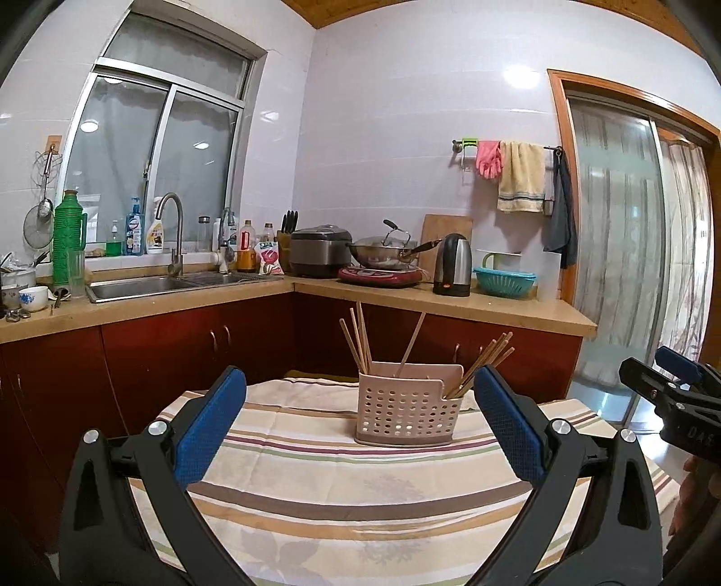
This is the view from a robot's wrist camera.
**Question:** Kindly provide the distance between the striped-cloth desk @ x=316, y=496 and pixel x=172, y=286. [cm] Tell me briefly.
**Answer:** Looks like 80.7cm.

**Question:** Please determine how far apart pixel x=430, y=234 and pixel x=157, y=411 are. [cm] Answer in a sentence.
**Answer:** It's about 138.1cm.

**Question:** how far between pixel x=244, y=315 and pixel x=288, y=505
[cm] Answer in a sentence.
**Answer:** That's roughly 72.5cm.

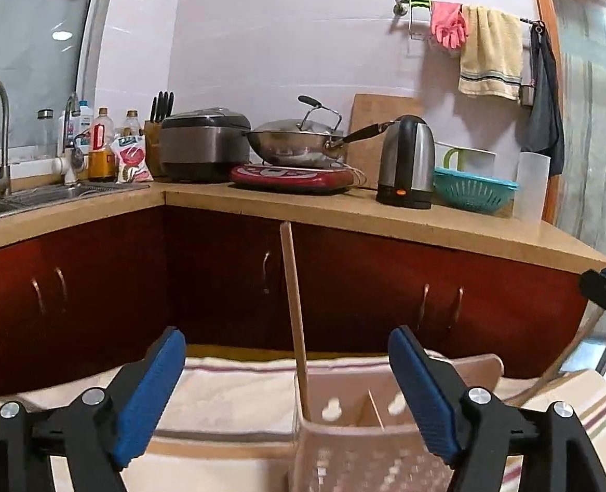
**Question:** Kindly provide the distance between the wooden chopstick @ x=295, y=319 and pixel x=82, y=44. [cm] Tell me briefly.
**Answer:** Looks like 150.8cm.

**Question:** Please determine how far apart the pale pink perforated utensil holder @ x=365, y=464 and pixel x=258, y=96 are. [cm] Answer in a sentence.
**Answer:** It's about 131.9cm.

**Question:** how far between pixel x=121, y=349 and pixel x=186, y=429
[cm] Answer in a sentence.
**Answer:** That's roughly 51.4cm.

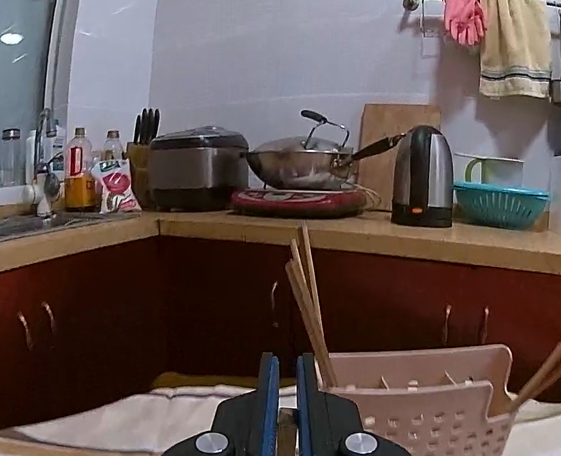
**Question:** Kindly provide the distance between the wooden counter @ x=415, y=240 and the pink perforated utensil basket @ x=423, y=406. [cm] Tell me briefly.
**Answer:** Looks like 46.9cm.

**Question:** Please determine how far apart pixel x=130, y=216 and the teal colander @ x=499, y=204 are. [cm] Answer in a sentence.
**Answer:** It's about 92.7cm.

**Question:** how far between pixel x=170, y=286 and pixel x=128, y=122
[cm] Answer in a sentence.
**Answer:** That's roughly 89.8cm.

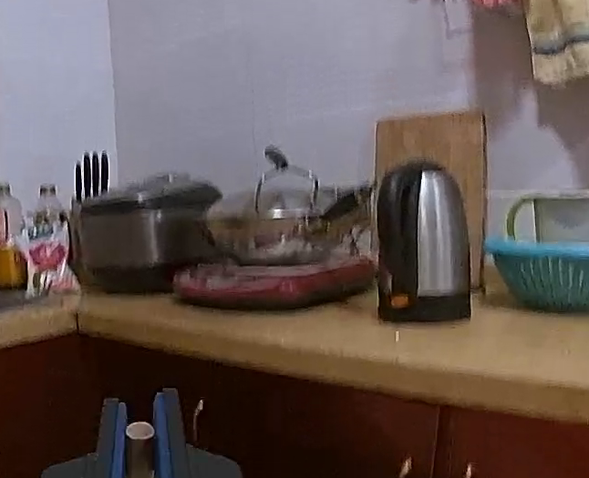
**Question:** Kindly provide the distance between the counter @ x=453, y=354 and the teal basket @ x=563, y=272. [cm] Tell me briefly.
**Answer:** Looks like 26.8cm.

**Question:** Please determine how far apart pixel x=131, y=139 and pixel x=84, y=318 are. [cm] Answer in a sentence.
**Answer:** It's about 88.4cm.

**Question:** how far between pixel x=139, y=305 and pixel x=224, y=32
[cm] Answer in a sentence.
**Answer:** That's roughly 83.7cm.

